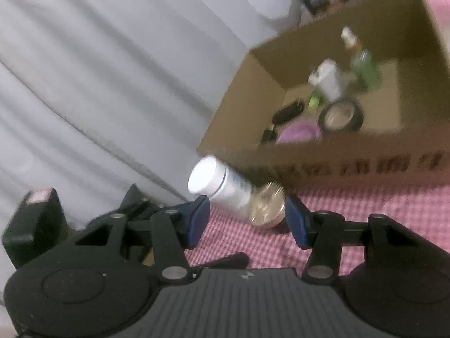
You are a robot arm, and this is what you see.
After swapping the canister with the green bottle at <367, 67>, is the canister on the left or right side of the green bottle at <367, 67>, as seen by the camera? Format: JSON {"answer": "right"}
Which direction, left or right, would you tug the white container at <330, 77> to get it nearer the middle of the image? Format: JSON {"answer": "left"}
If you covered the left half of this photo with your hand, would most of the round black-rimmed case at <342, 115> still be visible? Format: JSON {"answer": "yes"}
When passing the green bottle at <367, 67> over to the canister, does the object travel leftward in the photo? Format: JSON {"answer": "yes"}
